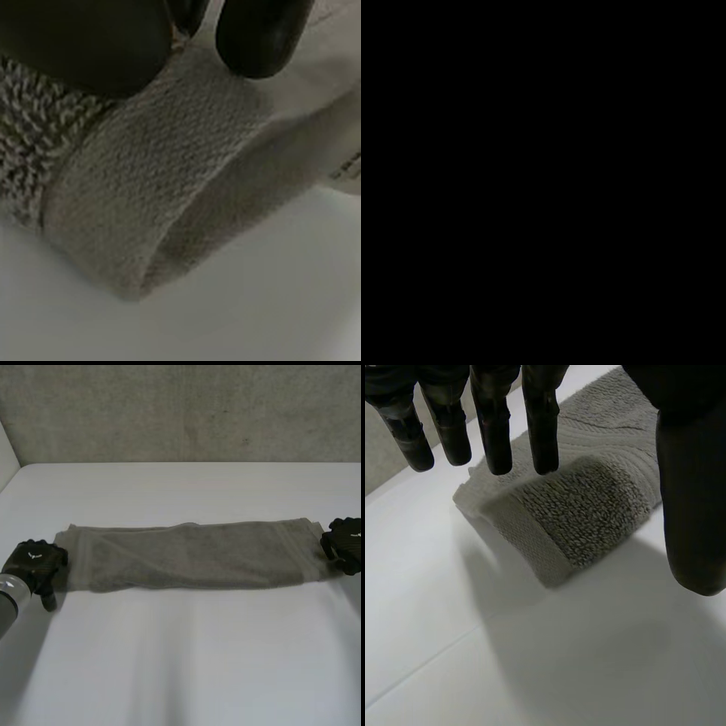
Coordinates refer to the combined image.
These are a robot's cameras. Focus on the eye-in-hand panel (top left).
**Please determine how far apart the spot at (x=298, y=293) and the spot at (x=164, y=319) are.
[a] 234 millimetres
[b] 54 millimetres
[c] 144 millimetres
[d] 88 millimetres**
b

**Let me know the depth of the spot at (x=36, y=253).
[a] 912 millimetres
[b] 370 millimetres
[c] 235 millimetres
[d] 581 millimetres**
c

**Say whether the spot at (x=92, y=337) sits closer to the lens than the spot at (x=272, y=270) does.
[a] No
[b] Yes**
b

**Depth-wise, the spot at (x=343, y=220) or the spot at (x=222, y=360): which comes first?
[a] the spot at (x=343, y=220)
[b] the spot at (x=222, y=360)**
b

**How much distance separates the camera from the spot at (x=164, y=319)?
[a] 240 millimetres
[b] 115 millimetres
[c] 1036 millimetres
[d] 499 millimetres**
a

